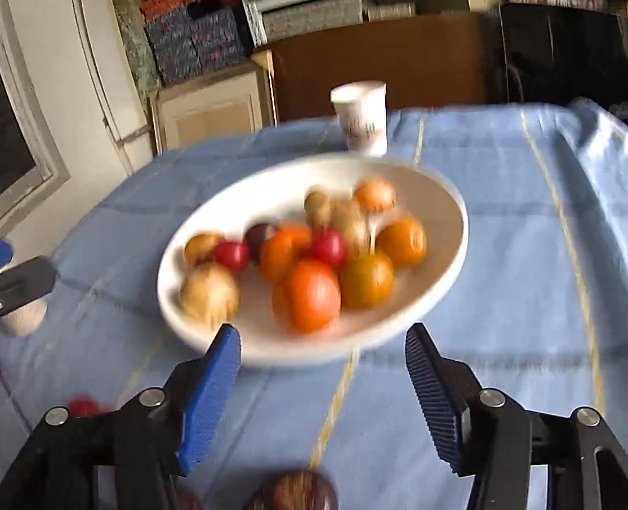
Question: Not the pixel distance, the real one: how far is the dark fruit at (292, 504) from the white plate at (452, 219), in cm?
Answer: They're about 21.9 cm apart.

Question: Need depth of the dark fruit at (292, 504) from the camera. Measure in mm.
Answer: Around 130 mm.

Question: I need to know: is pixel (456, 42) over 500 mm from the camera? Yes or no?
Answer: yes

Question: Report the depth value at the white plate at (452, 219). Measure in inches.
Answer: Maybe 9.8 in.

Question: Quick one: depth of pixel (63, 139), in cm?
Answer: 109.5 cm.

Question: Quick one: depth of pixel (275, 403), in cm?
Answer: The depth is 19.8 cm.

